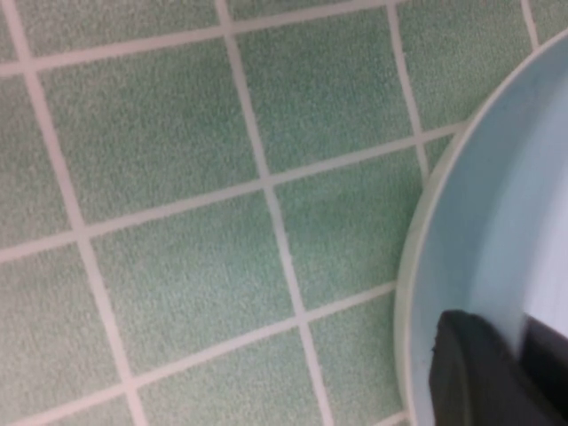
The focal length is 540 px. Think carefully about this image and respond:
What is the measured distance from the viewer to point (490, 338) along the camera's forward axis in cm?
9.9

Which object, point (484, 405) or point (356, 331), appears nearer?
point (484, 405)

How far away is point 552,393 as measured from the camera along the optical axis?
97 millimetres

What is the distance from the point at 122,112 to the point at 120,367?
0.248 feet

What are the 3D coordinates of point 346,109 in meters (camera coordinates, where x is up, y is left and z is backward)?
(0.035, -0.019, -0.175)

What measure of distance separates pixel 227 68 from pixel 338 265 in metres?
0.07

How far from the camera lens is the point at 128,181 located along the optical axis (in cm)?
16.0

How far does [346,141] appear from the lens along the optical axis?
175 mm

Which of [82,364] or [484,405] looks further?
[82,364]

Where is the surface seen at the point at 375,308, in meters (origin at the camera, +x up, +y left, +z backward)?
(-0.031, -0.030, -0.182)

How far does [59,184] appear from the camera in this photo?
0.15 metres

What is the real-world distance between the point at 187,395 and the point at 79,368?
0.03 meters

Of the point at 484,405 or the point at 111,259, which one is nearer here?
the point at 484,405

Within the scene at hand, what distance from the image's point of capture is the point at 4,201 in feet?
0.50

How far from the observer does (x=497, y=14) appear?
0.606 ft

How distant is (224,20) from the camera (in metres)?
0.17

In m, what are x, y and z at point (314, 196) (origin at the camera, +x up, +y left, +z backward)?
(0.007, -0.009, -0.174)

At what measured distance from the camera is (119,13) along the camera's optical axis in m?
0.16

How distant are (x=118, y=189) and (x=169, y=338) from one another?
0.05 metres

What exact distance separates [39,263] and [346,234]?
0.305 ft

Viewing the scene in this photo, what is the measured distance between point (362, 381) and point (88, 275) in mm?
94
